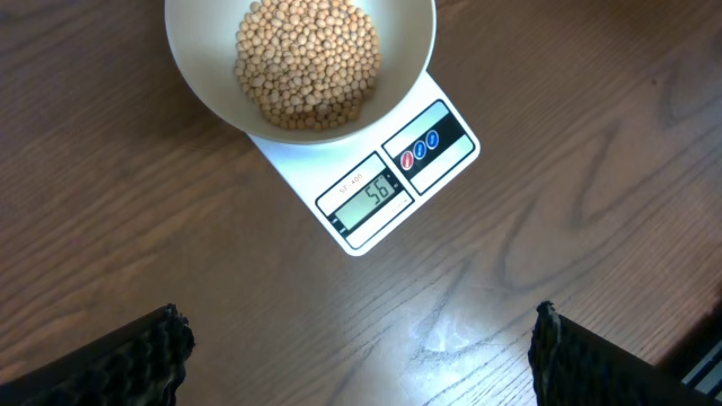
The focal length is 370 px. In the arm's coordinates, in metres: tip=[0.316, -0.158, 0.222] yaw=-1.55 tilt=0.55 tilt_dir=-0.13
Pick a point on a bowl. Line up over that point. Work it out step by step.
Bowl: at (201, 20)
Where the gripper would land: (339, 263)
Offset right in the picture ≈ -0.098 m
Offset up in the picture ≈ 0.171 m
Picture right, in the arm's axes = (cos(yaw), sin(yaw)) = (cos(-1.55), sin(-1.55)) = (0.021, -1.000)
Picture up, in the arm's axes = (-sin(yaw), cos(yaw)) = (1.000, 0.021)
Move = offset right * picture right + offset up * picture up = -0.098 * (0.021, -1.000) + 0.171 * (1.000, 0.021) = (0.169, 0.102) m
Goal = tip + move = (0.316, -0.158) + (0.169, 0.102) = (0.485, -0.056) m
Distance to move = sqrt(0.169^2 + 0.102^2) = 0.197 m
Lined up before the move (within 0.02 m)? 0.197 >= 0.02, so no
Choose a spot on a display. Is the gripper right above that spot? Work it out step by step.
Display: at (377, 192)
Where the gripper would land: (339, 263)
Offset right in the picture ≈ 0.030 m
Offset up in the picture ≈ 0.061 m
Picture right, in the arm's axes = (cos(yaw), sin(yaw)) = (cos(-1.55), sin(-1.55)) = (0.021, -1.000)
Picture up, in the arm's axes = (-sin(yaw), cos(yaw)) = (1.000, 0.021)
Move = offset right * picture right + offset up * picture up = 0.030 * (0.021, -1.000) + 0.061 * (1.000, 0.021) = (0.062, -0.029) m
Goal = tip + move = (0.316, -0.158) + (0.062, -0.029) = (0.378, -0.187) m
Distance to move = sqrt(0.062^2 + (-0.029)^2) = 0.068 m
Lined up (within 0.02 m)? 0.068 >= 0.02, so no
